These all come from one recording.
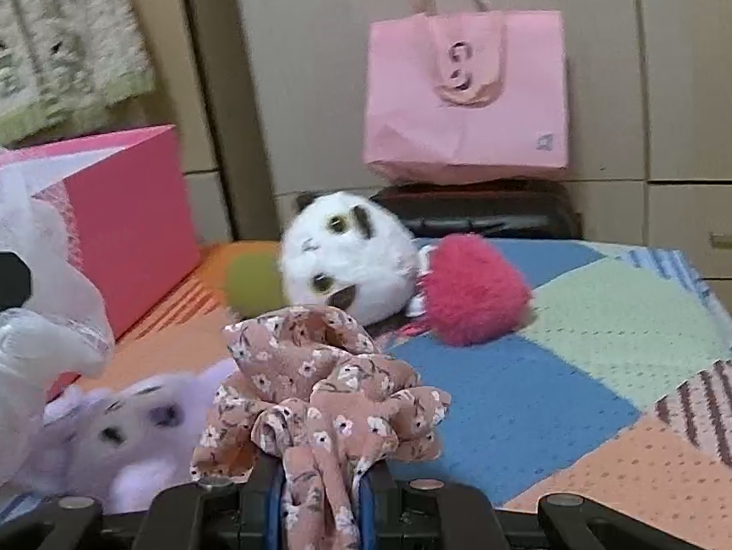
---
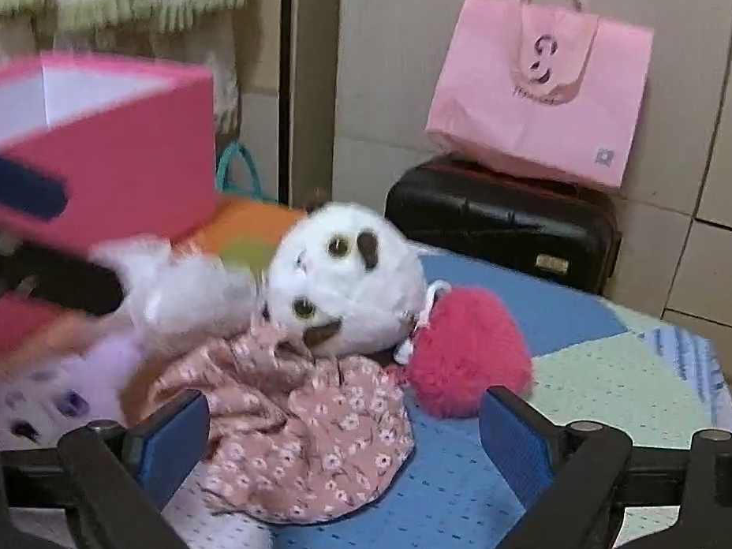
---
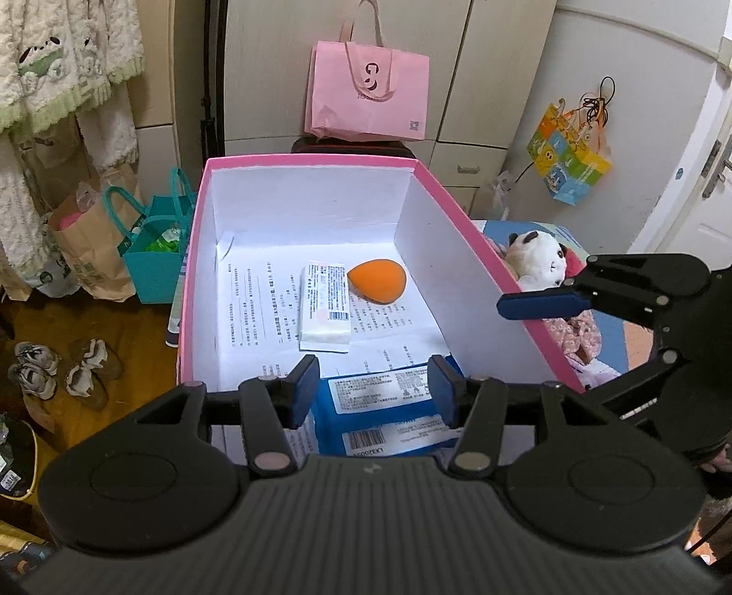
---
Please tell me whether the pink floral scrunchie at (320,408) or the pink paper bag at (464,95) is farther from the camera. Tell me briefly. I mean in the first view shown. The pink paper bag is more distant.
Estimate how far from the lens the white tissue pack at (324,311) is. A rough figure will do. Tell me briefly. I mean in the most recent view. Approximately 28 cm.
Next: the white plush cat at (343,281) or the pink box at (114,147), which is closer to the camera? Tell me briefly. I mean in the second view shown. the white plush cat
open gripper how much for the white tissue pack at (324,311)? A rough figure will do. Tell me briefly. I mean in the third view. About 4 cm, judging by the image.
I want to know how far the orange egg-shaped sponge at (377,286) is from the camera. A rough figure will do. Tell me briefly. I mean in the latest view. 32 cm from the camera.
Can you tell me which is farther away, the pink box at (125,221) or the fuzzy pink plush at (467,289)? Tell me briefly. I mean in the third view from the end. the pink box
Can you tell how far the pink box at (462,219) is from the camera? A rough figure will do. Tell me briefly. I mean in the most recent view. Its depth is about 27 cm.
